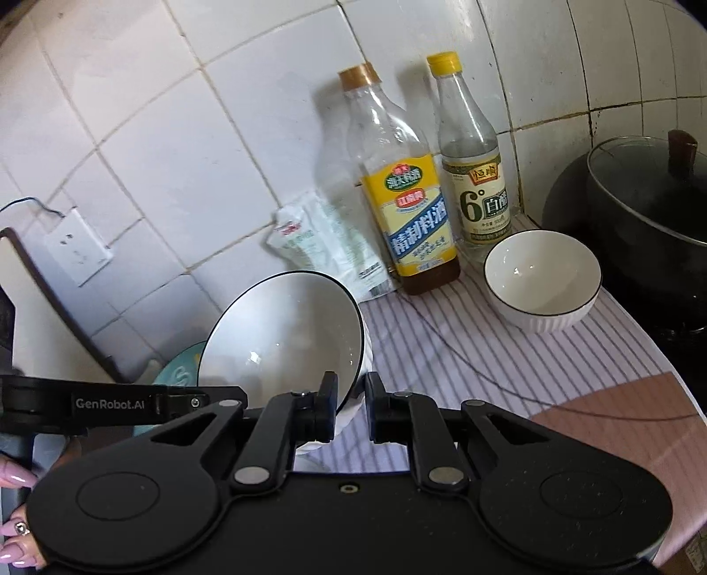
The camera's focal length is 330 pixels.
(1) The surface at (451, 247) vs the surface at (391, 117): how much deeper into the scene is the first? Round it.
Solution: 3 inches
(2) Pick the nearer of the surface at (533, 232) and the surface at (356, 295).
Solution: the surface at (533, 232)
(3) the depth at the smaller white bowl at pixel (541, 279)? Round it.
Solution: 12 inches
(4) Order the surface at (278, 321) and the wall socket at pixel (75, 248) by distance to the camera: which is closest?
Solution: the surface at (278, 321)
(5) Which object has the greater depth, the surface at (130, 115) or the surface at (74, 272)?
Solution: the surface at (74, 272)
